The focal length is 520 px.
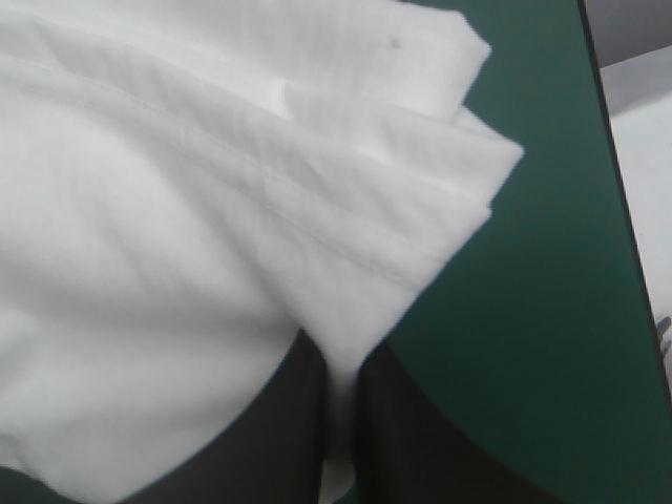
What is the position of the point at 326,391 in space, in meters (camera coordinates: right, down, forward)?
(-0.002, 0.031, 0.100)

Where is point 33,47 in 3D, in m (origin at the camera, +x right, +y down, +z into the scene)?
(-0.090, -0.054, 0.156)

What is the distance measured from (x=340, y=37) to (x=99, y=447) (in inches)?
5.21

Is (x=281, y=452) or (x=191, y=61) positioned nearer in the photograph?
(x=281, y=452)

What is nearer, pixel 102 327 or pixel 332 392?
pixel 332 392

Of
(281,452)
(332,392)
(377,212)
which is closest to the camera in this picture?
(281,452)

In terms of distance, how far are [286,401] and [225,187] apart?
7.4cm

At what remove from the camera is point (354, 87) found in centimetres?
13.9

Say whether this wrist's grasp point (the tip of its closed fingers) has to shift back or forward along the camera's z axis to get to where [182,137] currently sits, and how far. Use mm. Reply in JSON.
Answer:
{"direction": "forward", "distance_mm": 26}

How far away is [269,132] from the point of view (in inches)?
5.56

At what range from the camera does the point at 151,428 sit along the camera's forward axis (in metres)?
0.146

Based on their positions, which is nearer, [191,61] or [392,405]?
[392,405]

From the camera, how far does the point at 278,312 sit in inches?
5.49

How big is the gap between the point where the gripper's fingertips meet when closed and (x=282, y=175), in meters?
0.051

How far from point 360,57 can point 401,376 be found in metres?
0.085

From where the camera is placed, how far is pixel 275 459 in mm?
69

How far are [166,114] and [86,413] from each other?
0.088 metres

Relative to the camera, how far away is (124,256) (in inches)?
5.83

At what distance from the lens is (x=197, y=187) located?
147 millimetres

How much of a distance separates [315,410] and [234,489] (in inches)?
1.03

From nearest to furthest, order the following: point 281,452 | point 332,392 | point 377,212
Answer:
1. point 281,452
2. point 332,392
3. point 377,212

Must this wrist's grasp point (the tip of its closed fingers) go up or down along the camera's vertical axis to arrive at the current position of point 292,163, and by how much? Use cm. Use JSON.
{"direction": "up", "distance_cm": 4.9}

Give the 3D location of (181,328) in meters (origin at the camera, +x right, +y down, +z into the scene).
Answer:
(-0.043, 0.028, 0.147)

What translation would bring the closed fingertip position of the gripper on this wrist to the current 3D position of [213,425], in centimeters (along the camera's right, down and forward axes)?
(-3.5, 2.3, 2.2)

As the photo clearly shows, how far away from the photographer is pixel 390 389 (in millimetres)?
90

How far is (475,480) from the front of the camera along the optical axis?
0.211 ft

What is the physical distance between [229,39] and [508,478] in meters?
0.127
